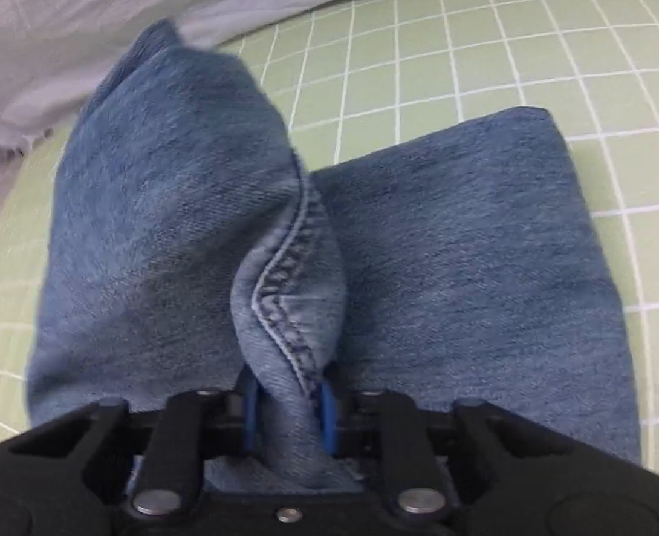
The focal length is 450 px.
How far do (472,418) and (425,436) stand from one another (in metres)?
0.012

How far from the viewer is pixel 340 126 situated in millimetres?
293

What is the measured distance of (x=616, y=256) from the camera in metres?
0.177

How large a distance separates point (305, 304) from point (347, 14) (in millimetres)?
341

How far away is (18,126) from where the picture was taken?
0.583 metres

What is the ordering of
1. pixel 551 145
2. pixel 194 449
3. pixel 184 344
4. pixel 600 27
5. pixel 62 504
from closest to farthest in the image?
1. pixel 62 504
2. pixel 194 449
3. pixel 184 344
4. pixel 551 145
5. pixel 600 27

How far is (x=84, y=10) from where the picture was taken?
15.76 inches

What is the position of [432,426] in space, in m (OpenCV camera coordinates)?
(0.022, 0.032, 0.086)

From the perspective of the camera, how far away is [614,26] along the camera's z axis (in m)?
0.233

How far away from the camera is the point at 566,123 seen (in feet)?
0.721

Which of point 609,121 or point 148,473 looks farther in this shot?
point 609,121

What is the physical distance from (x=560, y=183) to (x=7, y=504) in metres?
0.216

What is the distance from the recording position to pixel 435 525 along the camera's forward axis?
0.052 metres

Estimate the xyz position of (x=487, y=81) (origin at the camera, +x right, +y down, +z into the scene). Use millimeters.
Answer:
(104, -119, 258)

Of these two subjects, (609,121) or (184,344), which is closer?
(184,344)

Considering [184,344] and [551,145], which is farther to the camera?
[551,145]

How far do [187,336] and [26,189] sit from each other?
558 mm

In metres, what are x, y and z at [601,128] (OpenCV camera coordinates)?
(0.154, -0.076, 0.209)

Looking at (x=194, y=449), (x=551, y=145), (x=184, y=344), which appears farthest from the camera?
(x=551, y=145)

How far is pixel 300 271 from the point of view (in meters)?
0.123

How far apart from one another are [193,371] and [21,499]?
0.080 metres

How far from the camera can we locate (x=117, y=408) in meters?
0.083

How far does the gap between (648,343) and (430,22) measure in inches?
10.95
